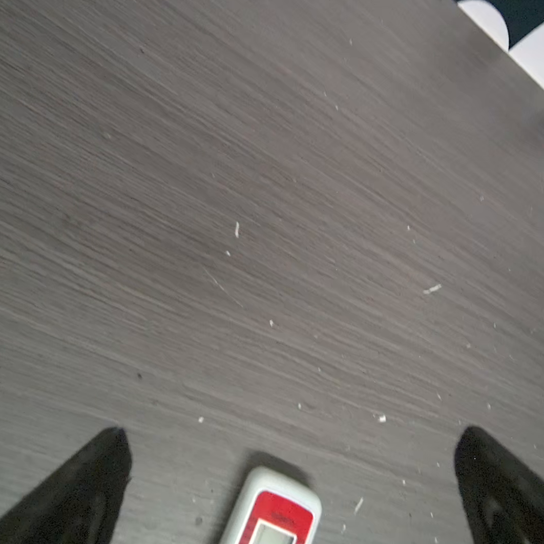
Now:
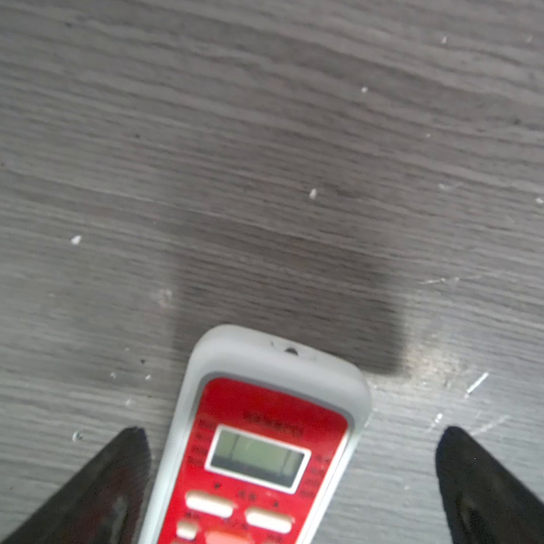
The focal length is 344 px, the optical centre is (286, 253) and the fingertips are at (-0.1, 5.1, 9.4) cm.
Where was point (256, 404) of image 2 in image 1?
[277, 507]
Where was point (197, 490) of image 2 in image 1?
out of view
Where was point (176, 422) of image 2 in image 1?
[232, 525]
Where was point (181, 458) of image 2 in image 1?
out of view
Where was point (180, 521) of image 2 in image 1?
out of view
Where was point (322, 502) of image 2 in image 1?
out of view
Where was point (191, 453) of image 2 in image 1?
[243, 539]
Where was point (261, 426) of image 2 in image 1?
[278, 520]
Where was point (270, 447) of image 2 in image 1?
[279, 536]
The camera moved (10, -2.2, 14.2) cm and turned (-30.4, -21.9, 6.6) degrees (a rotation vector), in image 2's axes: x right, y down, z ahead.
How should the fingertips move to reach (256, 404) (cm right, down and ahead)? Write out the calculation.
Same point in image 1: (277, 507)
Lens distortion: small
Corrected for the turn = (277, 507) rotated by (30.4, 21.9, -6.6) degrees = (421, 289)
Parallax in x = 421 - 256 = 165 px
Pixels from centre = 421 - 286 = 135 px
Depth = (focal length * move right - pixels from centre * move ahead) / parallax = (344 * 10 - 135 * 14.2) / 165 = (3440 - 1917) / 165 = 1523 / 165 = 9.2 cm
Right of the camera ≈ -0.8 cm
Down from the camera ≈ 3.8 cm
Offset = (right, down, depth) - fingertips = (-0.8, 3.8, 9.2) - (-0.1, 5.1, 9.4) = (-0.7, -1.3, -0.2) cm
Is that point where the fingertips would close? maybe
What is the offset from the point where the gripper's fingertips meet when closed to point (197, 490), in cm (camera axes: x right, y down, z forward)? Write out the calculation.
Same point in image 1: out of view, so can't triangulate
Depth by eye ≈ 10.2 cm
Right of the camera ≈ -2.7 cm
Down from the camera ≈ 6.6 cm
Offset = (right, down, depth) - fingertips = (-2.7, 6.6, 10.2) - (-0.1, 5.1, 9.4) = (-2.6, 1.5, 0.8) cm
Is that point where the fingertips would close? maybe
